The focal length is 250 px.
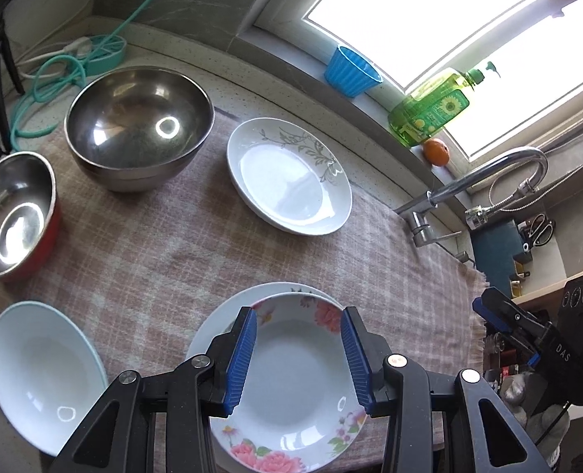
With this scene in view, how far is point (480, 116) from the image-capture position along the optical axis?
51.8cm

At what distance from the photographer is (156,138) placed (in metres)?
0.209

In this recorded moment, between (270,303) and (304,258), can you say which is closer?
(270,303)

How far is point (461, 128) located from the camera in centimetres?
57.5

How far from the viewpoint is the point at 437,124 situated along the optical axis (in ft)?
1.400

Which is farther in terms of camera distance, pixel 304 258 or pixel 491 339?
pixel 491 339

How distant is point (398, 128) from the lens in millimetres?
472

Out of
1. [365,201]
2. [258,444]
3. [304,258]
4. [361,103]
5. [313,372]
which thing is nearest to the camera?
[258,444]

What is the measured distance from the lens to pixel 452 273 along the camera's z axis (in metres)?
0.510

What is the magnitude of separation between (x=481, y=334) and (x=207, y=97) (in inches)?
28.51

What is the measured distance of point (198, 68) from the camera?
377mm

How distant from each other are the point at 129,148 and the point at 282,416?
0.291 metres

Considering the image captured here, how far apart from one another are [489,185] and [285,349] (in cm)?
78.7

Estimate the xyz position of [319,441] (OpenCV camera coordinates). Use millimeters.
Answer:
(26, 199, 185)

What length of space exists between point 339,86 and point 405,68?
210 mm

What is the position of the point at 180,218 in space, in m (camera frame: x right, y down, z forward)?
(-0.110, -0.019, 0.234)

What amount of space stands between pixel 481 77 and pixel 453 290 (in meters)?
0.470

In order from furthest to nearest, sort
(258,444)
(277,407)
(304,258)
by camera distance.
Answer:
(304,258) → (277,407) → (258,444)

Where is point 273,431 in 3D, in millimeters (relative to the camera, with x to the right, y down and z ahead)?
(-18, 179, 183)

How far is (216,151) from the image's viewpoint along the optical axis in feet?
0.946

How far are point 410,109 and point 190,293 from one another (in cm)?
51.1

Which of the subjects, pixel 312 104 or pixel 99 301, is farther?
pixel 312 104

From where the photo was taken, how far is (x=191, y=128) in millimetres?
221
